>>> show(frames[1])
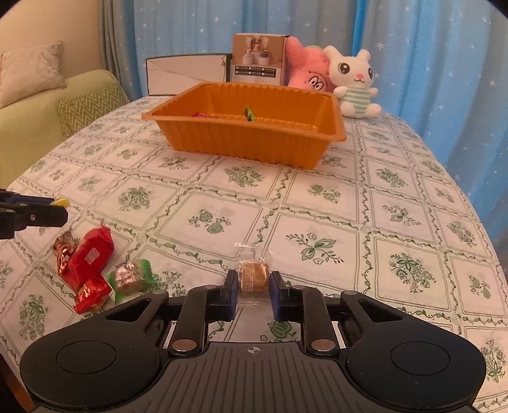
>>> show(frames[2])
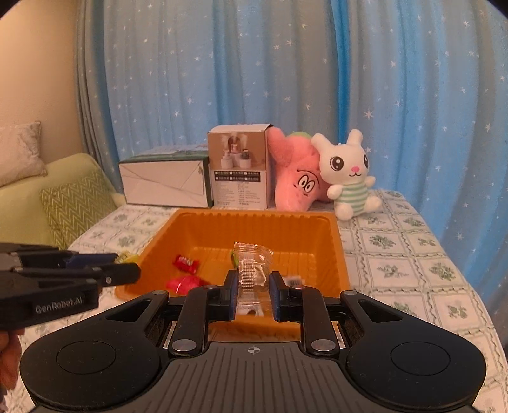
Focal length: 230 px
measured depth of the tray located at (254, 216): 38.0 cm
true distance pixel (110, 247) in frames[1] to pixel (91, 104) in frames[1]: 123.8 cm
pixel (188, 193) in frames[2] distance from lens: 55.4 cm
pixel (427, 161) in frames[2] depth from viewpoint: 56.7 cm
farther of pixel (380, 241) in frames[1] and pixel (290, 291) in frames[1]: Pixel (380, 241) in frames[1]
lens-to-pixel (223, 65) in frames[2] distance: 74.0 cm
